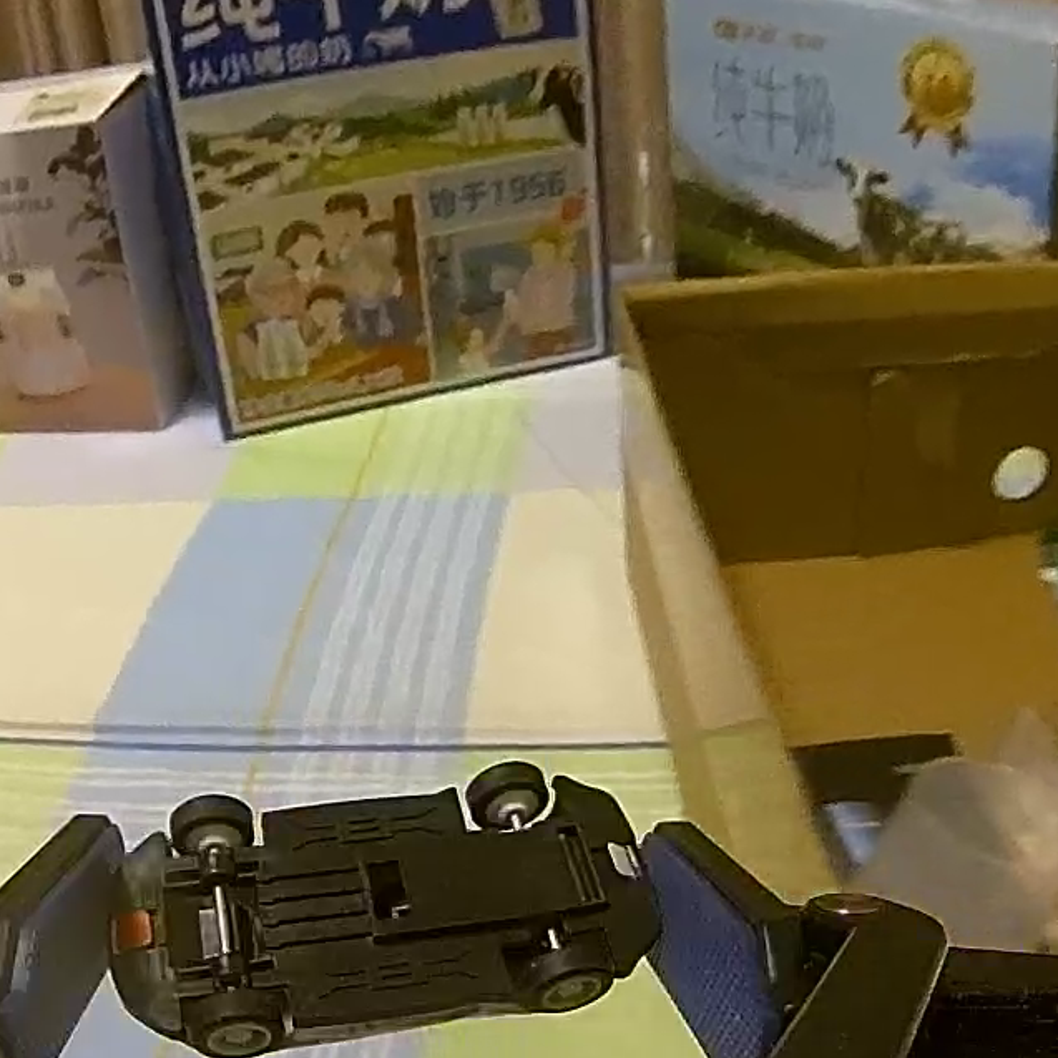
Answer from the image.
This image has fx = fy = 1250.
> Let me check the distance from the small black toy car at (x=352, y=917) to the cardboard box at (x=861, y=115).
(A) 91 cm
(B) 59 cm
(B)
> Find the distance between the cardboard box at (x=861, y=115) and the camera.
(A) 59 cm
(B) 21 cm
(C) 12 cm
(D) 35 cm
(A)
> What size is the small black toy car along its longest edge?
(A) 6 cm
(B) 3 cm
(A)
